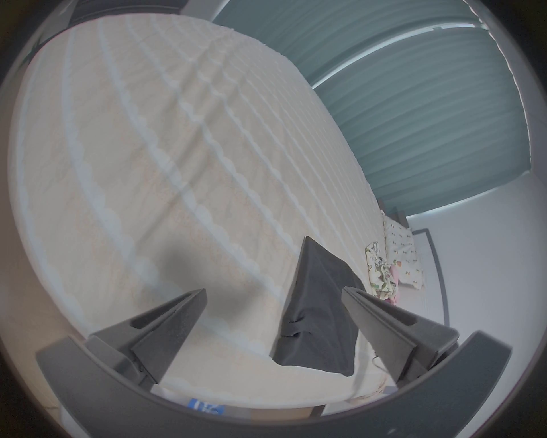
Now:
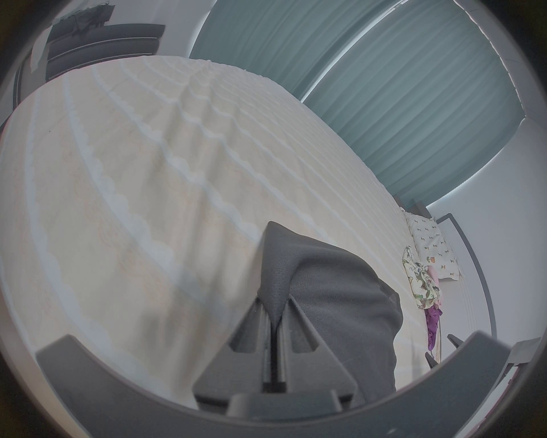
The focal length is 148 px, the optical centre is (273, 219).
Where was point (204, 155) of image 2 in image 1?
[206, 106]
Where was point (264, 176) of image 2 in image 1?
[250, 132]
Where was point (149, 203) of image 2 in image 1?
[161, 126]
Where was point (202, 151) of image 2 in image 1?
[206, 103]
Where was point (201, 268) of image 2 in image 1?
[185, 173]
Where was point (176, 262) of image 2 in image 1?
[170, 164]
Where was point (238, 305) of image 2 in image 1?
[204, 204]
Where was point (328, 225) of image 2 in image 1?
[294, 185]
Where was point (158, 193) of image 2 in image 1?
[168, 121]
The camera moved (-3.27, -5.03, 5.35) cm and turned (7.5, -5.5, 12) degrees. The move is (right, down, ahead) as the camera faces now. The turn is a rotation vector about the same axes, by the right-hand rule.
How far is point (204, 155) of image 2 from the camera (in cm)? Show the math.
Match in image 1: (206, 106)
Lens distortion: too large to triangulate
Estimated depth ≈ 16.1 cm
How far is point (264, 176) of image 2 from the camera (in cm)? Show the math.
Match in image 1: (250, 132)
Lens distortion: too large to triangulate
Estimated depth ≈ 20.7 cm
